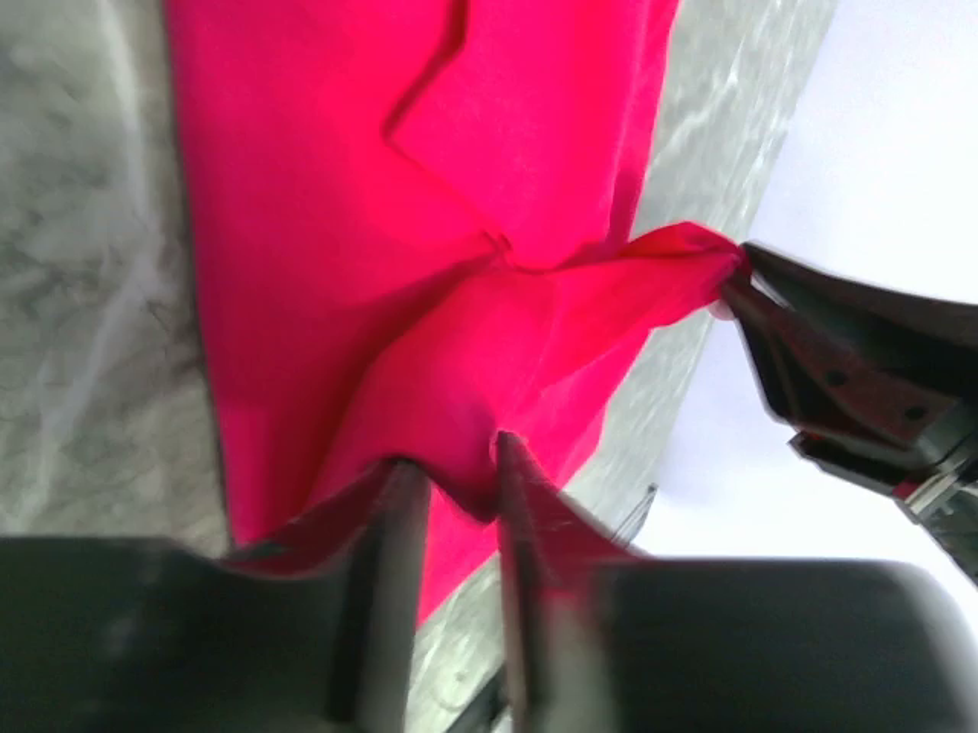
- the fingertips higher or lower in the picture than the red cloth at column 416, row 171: lower
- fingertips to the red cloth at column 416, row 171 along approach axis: 6.7cm
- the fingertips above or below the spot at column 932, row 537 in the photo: above
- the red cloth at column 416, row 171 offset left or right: left 1.5cm
